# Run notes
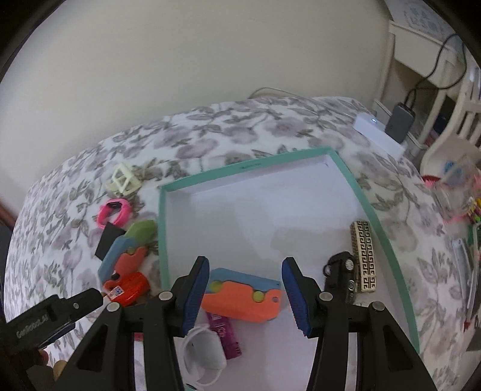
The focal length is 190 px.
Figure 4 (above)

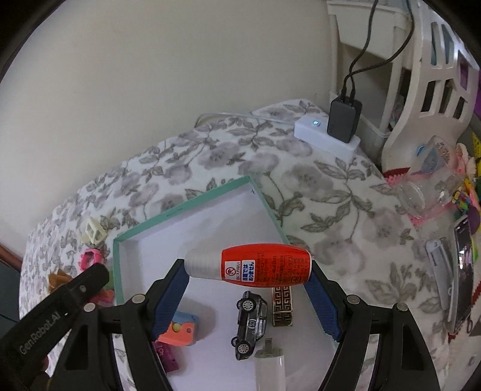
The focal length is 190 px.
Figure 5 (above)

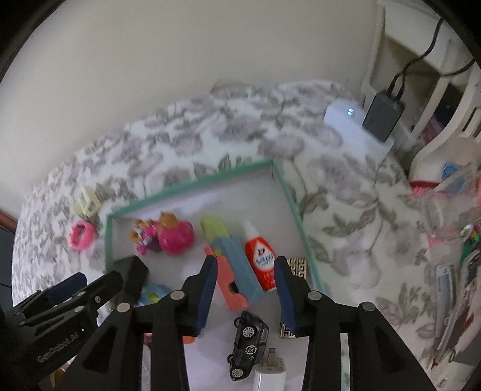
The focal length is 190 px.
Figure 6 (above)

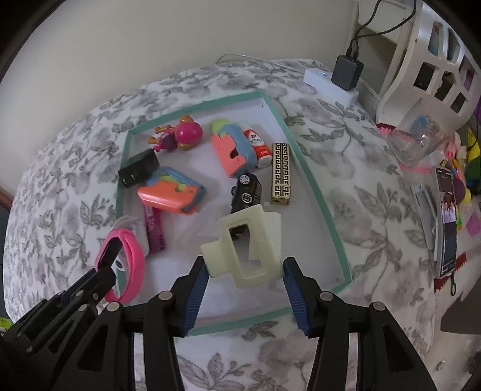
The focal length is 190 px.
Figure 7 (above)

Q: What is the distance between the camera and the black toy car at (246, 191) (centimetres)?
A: 17.9
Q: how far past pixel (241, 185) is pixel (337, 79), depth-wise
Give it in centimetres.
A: 6.5
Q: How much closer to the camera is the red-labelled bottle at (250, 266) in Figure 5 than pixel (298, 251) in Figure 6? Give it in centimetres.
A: 8.4
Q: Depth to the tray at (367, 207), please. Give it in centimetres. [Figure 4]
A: 17.9
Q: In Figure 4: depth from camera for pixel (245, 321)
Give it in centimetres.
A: 15.5
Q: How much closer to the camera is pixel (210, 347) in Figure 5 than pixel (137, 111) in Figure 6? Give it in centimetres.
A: 16.8
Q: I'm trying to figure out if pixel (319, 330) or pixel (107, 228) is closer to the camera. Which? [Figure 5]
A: pixel (319, 330)
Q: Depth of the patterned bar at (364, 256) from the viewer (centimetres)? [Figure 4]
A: 15.9
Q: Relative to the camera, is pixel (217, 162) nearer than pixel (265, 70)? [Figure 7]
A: Yes.
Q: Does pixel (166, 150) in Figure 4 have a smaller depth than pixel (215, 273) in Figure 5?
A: No.
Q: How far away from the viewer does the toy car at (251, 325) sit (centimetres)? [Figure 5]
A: 14.9
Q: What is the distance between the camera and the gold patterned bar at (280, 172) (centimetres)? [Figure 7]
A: 20.3
